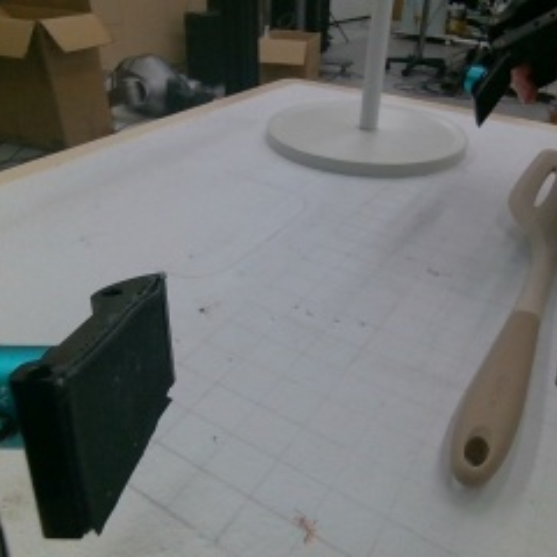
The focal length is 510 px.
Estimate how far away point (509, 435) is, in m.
0.20
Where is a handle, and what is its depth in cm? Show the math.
Location: (490, 404)
Edge pixels: (470, 388), (522, 407)
Apparent size = sqrt((522 - 470)**2 + (407 - 388)**2) = 55 px
Physical size ~ 2.2 cm
Depth = focal length * physical size / apparent size = 510 * 2.2 / 55 = 20.4 cm
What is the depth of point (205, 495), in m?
0.19
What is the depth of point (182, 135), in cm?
52.1
